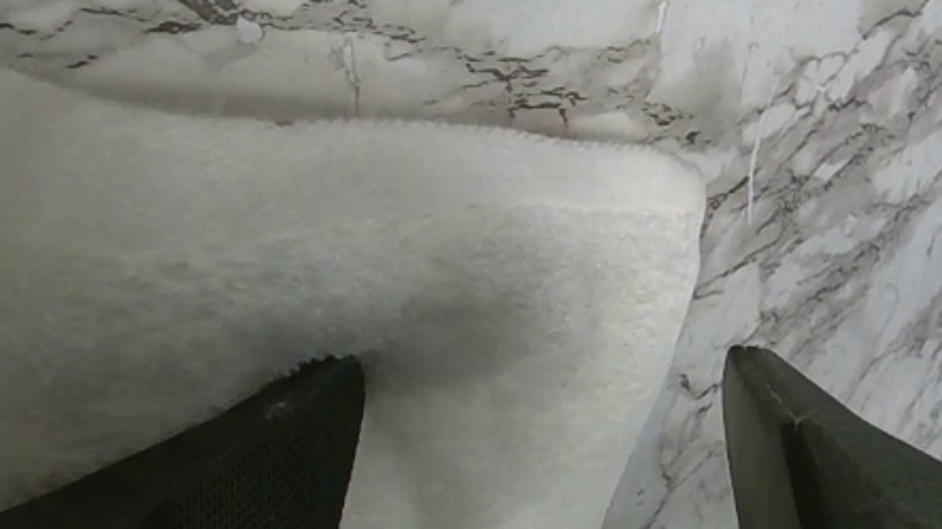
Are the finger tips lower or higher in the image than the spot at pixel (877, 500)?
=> higher
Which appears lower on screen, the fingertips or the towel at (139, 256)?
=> the fingertips
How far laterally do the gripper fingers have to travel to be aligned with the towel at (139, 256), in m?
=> left 0.043
